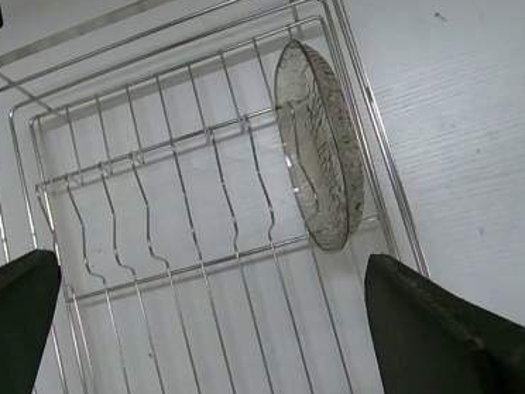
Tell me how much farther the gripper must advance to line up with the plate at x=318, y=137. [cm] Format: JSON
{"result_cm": 16.0}

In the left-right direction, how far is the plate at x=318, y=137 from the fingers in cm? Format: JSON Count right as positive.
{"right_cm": 5.8}

